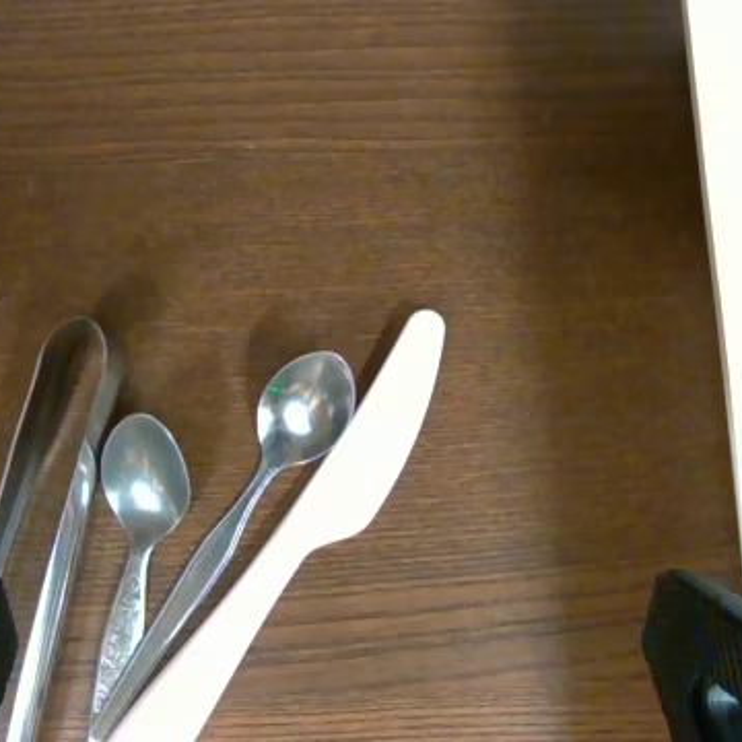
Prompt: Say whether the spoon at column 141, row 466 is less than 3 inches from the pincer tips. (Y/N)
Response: N.

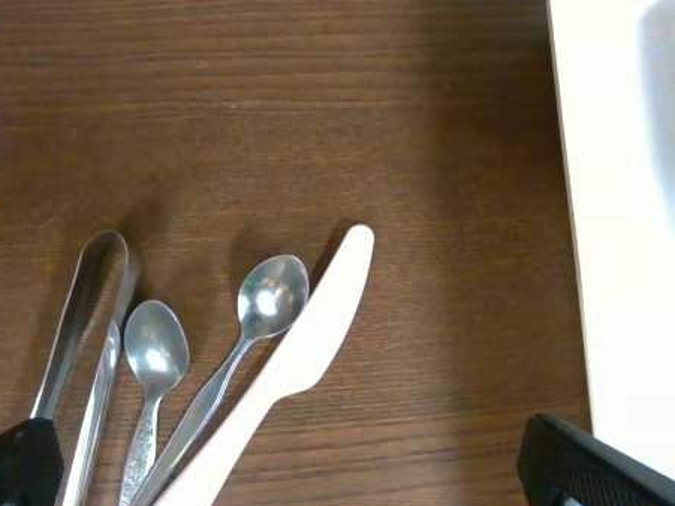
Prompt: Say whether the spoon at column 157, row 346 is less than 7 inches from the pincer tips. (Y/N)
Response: Y.

